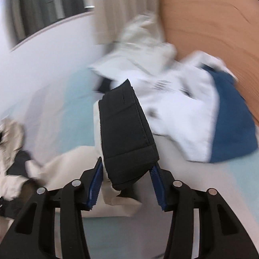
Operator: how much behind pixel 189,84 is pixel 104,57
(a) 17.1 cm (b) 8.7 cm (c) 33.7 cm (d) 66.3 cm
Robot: c
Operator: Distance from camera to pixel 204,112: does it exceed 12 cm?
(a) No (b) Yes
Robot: b
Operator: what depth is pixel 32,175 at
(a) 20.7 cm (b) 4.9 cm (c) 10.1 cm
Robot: a
